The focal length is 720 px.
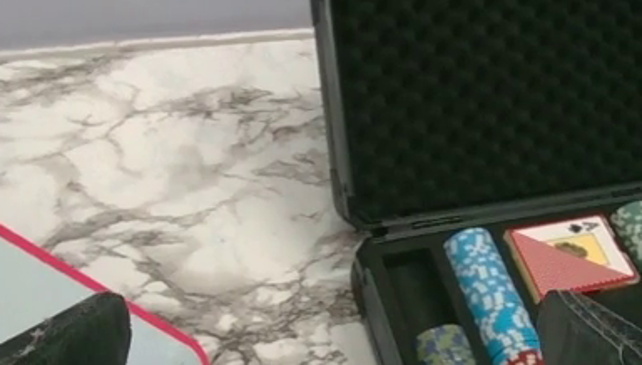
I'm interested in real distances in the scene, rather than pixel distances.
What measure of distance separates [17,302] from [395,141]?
0.310 m

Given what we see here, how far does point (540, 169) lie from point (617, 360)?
0.536 meters

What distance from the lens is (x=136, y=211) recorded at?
0.606 m

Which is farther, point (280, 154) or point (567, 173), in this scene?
point (280, 154)

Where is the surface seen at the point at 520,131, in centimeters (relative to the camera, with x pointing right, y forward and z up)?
(17.2, 61.3, 4.3)

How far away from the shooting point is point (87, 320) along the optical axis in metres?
0.129

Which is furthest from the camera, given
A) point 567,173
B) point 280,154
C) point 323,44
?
point 280,154

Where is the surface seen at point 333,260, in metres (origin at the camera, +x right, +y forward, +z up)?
(0.012, 0.599, -0.065)

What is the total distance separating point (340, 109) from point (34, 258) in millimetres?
250

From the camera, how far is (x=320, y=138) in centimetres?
68.0

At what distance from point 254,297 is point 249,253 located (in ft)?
0.133

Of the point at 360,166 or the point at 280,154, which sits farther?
the point at 280,154

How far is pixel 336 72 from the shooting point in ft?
1.815

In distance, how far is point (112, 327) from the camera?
141 millimetres

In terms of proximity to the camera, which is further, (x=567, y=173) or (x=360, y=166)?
(x=567, y=173)

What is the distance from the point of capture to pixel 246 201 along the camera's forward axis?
2.054 ft

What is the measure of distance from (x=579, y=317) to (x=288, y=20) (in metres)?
0.675

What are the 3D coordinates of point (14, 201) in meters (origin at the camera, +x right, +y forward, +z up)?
(-0.245, 0.598, -0.016)

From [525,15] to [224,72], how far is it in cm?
29.0

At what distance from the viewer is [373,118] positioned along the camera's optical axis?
576 mm

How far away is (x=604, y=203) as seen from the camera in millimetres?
603

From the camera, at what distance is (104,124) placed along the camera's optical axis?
660mm

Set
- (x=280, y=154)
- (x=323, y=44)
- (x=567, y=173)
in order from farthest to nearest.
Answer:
(x=280, y=154)
(x=567, y=173)
(x=323, y=44)
